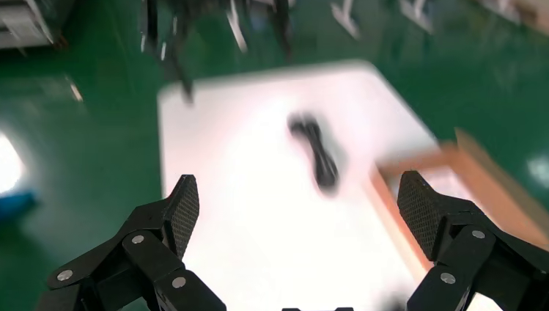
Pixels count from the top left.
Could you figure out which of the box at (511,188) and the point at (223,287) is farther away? box at (511,188)
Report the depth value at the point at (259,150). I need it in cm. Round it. 69
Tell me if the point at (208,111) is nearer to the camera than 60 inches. yes
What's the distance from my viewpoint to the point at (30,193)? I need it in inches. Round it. 23
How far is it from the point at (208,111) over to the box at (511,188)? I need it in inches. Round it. 26
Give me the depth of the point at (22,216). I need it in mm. 562
